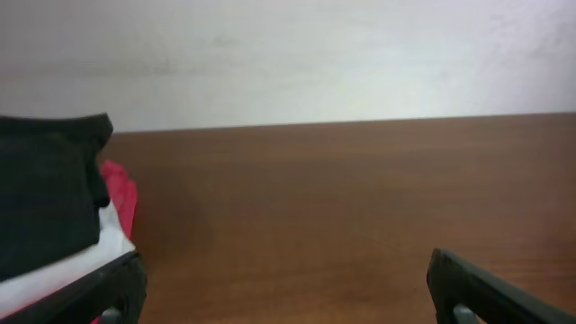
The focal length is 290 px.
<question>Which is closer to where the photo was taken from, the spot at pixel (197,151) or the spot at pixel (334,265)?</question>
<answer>the spot at pixel (334,265)</answer>
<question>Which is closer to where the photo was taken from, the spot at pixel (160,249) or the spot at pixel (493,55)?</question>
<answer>the spot at pixel (160,249)</answer>
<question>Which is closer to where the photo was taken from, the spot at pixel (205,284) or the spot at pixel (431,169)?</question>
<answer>the spot at pixel (205,284)</answer>
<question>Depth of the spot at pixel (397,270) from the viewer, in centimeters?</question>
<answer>30.0 centimetres</answer>
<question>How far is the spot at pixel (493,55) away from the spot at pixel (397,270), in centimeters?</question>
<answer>55.0 centimetres</answer>
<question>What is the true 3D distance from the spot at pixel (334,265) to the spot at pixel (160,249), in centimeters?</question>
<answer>19.2 centimetres</answer>
